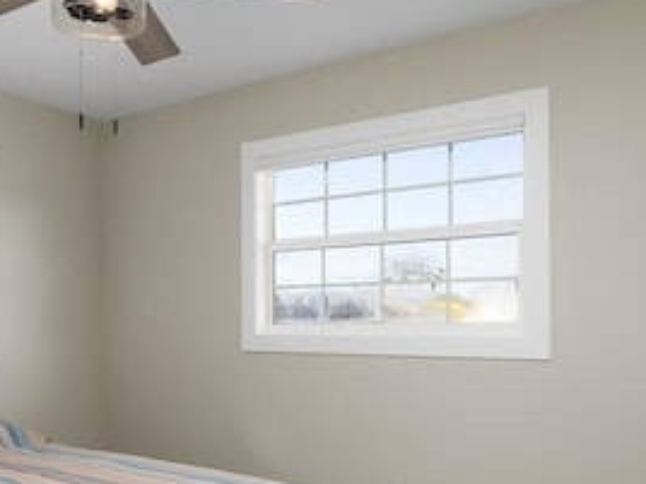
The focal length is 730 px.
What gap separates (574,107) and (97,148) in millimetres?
2693

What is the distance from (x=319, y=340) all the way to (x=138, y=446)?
139cm

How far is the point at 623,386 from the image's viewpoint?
304cm

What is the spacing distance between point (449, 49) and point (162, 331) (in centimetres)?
209

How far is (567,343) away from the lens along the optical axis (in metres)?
3.15

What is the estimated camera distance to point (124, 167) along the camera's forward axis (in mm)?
4375

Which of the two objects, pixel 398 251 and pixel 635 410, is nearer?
pixel 635 410

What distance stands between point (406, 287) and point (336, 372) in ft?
1.73

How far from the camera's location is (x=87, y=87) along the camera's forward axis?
3.84 m

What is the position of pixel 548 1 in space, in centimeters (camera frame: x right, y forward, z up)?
(85, 322, 93)

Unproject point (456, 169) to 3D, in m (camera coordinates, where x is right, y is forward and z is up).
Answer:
(0.58, 3.53, 0.31)

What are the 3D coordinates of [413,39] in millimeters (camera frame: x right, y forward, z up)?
(371, 3505, 884)

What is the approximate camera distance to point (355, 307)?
12.2 feet

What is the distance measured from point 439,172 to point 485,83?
1.39ft

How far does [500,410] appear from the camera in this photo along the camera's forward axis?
3.23 meters

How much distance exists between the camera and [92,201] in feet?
14.4

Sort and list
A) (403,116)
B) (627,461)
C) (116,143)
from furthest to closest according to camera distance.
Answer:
1. (116,143)
2. (403,116)
3. (627,461)

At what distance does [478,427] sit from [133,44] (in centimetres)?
214

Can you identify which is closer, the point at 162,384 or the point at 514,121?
the point at 514,121

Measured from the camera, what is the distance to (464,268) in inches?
137

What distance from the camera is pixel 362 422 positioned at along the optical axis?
3.51m

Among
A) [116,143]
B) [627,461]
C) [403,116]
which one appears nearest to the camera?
[627,461]

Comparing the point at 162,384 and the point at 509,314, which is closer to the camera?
the point at 509,314
